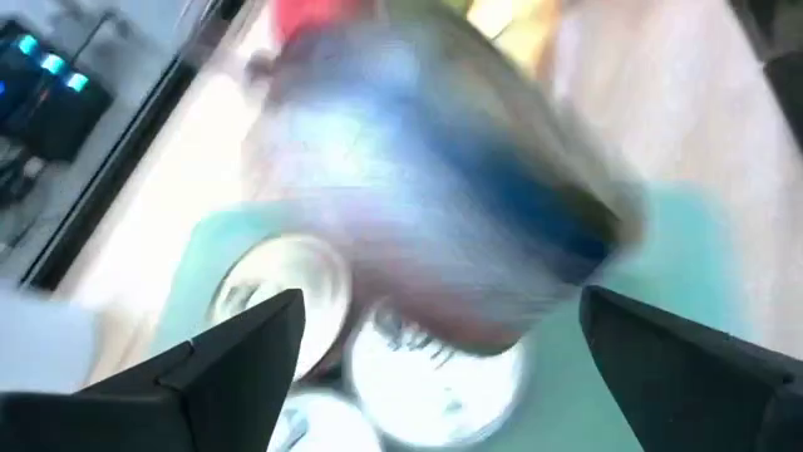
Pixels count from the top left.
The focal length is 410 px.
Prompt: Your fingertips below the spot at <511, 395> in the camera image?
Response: no

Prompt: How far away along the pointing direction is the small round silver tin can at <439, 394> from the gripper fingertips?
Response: roughly 63 mm

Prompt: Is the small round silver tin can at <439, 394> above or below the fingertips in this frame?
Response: below

